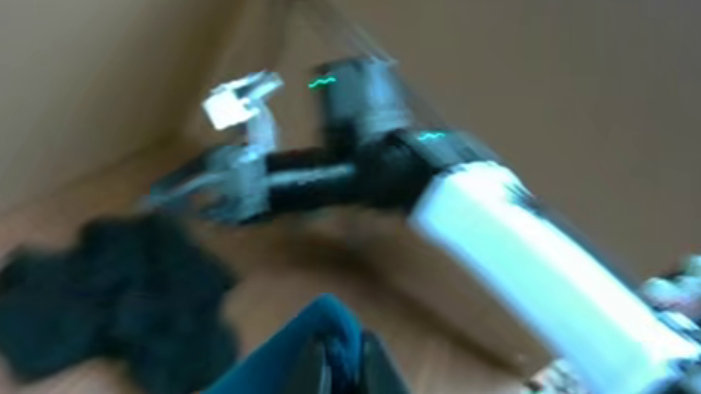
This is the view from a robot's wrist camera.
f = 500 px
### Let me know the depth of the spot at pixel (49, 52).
56.0 centimetres.

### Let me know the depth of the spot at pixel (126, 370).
59.0 centimetres.

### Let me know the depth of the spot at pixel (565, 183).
69.1 centimetres.

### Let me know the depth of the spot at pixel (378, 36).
73.4 centimetres.

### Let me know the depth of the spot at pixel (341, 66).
42.5 centimetres.

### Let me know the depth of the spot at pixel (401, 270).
92.2 centimetres.

